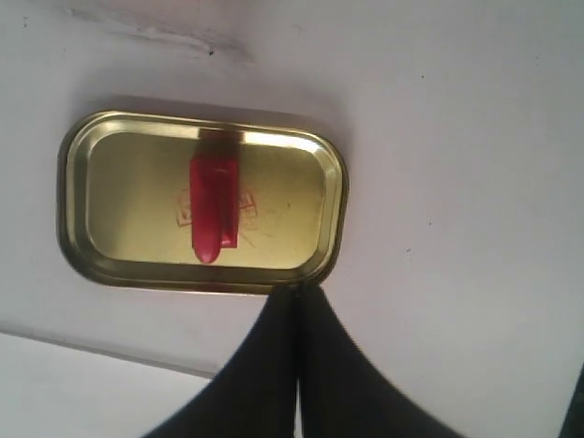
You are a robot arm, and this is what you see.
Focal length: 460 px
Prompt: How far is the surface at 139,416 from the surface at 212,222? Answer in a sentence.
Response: The actual distance between the surface at 139,416 and the surface at 212,222 is close to 5.5 in.

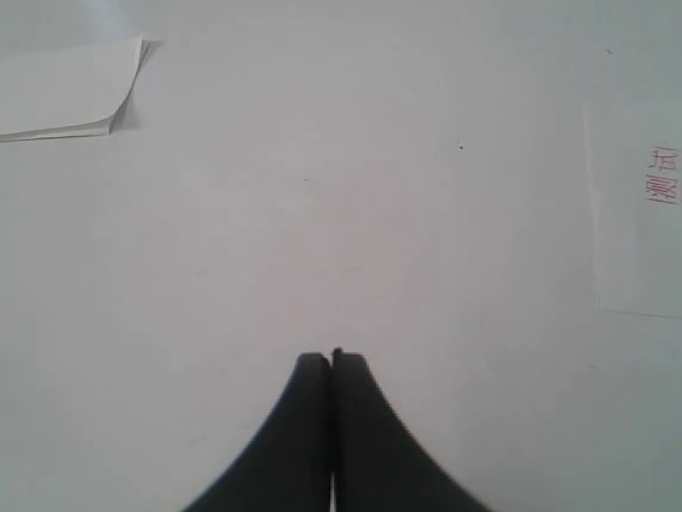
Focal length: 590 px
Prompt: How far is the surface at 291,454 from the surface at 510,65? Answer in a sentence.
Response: The actual distance between the surface at 291,454 and the surface at 510,65 is close to 13.4 in.

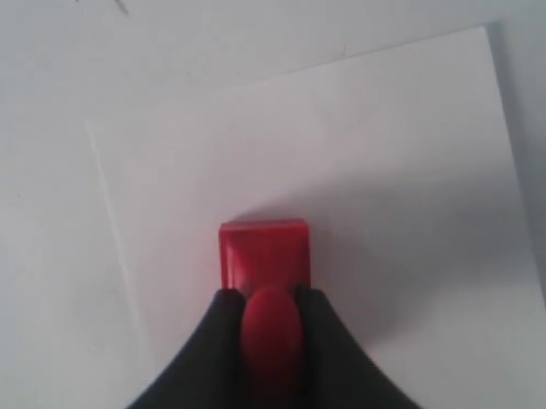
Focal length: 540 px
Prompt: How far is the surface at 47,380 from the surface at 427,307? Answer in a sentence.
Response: The actual distance between the surface at 47,380 and the surface at 427,307 is close to 3.7 in.

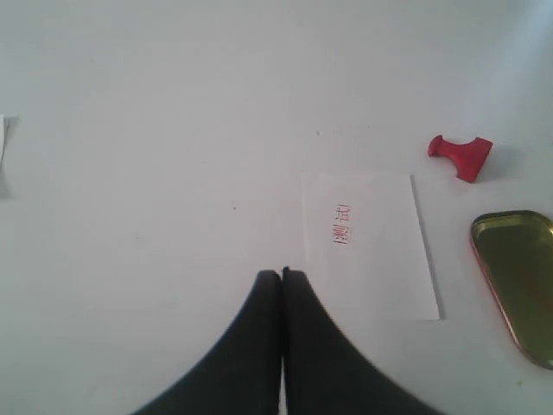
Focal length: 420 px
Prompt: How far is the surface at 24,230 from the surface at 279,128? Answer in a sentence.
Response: The actual distance between the surface at 24,230 and the surface at 279,128 is close to 10.0 in.

